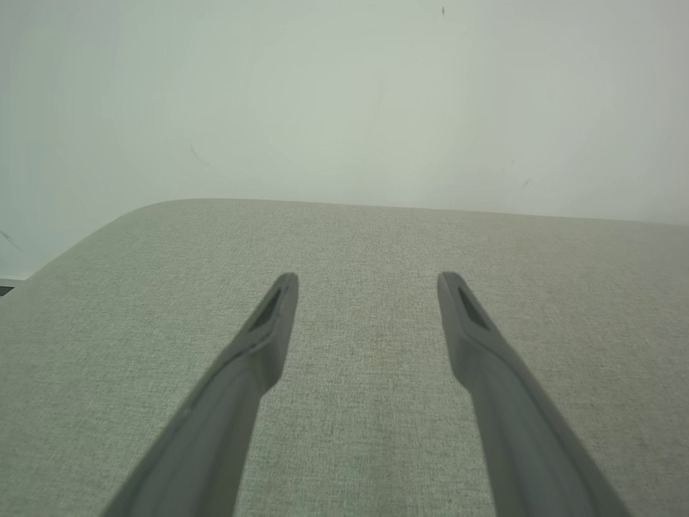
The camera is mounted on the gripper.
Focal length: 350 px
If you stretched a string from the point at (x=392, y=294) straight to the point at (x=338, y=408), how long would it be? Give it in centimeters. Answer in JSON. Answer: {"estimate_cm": 11.1}
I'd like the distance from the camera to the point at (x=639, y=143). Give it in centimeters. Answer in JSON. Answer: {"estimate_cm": 55.6}
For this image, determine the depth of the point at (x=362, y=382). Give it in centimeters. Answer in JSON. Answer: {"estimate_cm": 21.6}
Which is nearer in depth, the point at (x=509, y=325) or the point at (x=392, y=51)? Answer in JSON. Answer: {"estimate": "point at (x=509, y=325)"}
